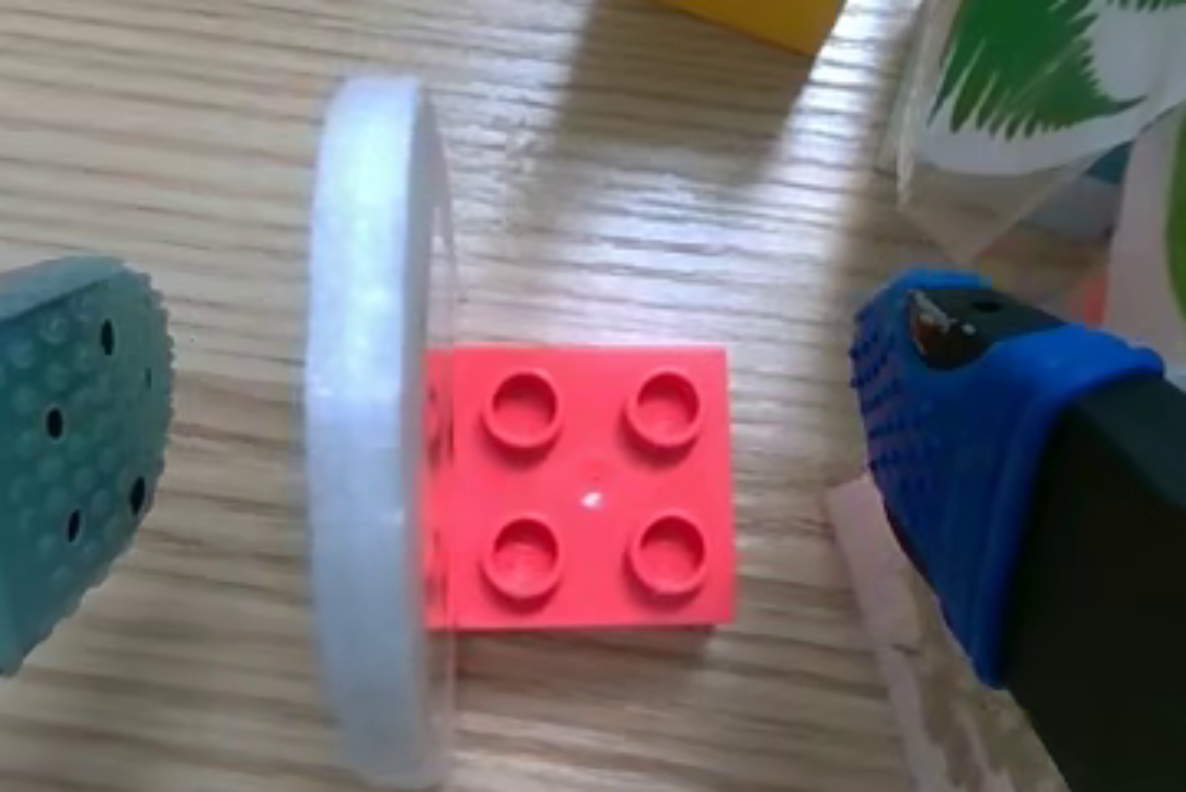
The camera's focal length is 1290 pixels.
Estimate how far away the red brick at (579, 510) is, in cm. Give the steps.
Physical size ≈ 3.4 cm
Opposite edges: (579, 346), (579, 629)
Apparent size = 629 − 346 = 283 px
Distance = focal length × physical size ÷ apparent size = 1290 × 3.4 ÷ 283 = 15.5 cm
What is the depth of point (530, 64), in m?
0.184
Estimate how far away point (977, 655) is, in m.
0.115
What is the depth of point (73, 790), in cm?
15.1
